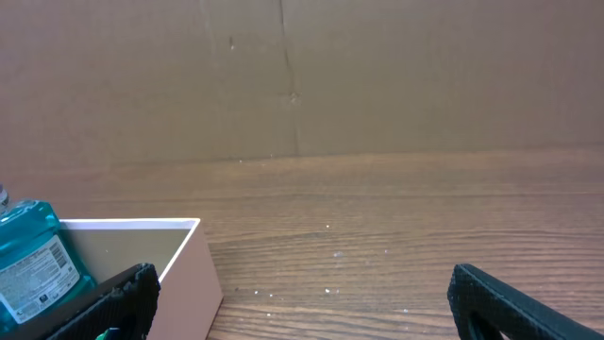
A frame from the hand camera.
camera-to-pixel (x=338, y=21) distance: 52 centimeters
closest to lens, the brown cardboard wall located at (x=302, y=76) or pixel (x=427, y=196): pixel (x=427, y=196)
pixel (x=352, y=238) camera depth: 39 centimeters
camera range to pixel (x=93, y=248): 31 centimeters
